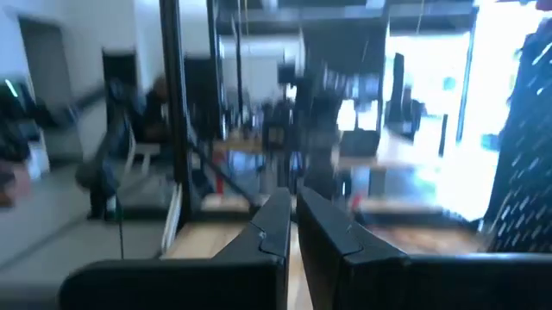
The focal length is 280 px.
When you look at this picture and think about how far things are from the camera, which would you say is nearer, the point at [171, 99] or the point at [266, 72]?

point at [171, 99]

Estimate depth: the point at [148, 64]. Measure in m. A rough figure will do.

3.8

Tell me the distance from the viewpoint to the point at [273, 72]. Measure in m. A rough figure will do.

3.6

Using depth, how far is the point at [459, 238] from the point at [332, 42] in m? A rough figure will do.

3.6

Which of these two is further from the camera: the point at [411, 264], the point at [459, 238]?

point at [459, 238]

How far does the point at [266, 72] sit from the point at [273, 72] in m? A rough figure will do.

0.1

